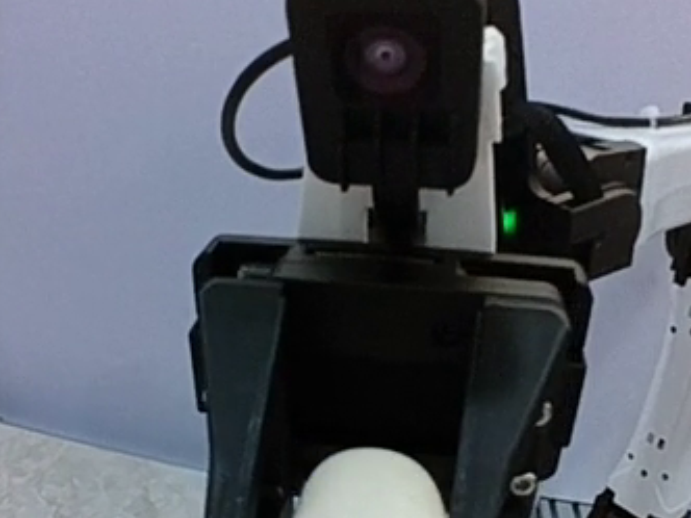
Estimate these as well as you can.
please estimate depth for the spot at pixel <502, 242>
[1] 67.9 cm
[2] 26.9 cm
[3] 42.7 cm
[4] 16.9 cm
Answer: [2] 26.9 cm
What's the z-distance of the spot at pixel <548, 198> from the camera?
[1] 39.2 cm
[2] 59.9 cm
[3] 91.8 cm
[4] 25.6 cm
Answer: [4] 25.6 cm
Calculate the distance from the spot at pixel <548, 198> to the spot at pixel <502, 242>.
[1] 2.5 cm
[2] 1.2 cm
Answer: [1] 2.5 cm
Depth check: which is nearer the camera, the spot at pixel <128, 190> or the spot at pixel <515, 96>?
[1] the spot at pixel <515, 96>
[2] the spot at pixel <128, 190>
Answer: [1] the spot at pixel <515, 96>
